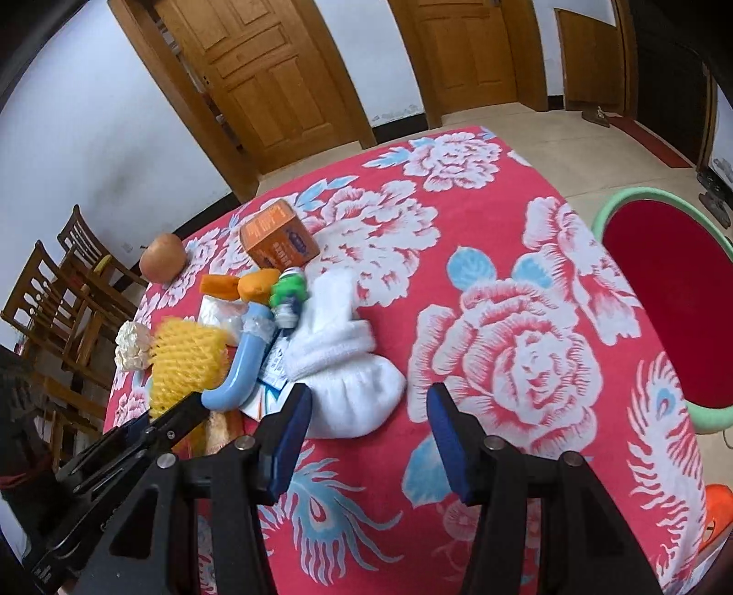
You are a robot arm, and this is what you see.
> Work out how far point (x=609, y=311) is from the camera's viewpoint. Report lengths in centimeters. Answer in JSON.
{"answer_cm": 12.4}
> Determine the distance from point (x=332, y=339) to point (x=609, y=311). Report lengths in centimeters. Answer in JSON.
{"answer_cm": 16.5}
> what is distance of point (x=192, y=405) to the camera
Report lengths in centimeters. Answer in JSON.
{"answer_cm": 13.9}
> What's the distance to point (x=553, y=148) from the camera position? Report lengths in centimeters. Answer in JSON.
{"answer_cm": 104.6}
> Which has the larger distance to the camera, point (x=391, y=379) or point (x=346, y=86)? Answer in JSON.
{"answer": "point (x=346, y=86)"}
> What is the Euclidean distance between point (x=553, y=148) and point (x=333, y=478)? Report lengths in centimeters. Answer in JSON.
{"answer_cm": 167.9}
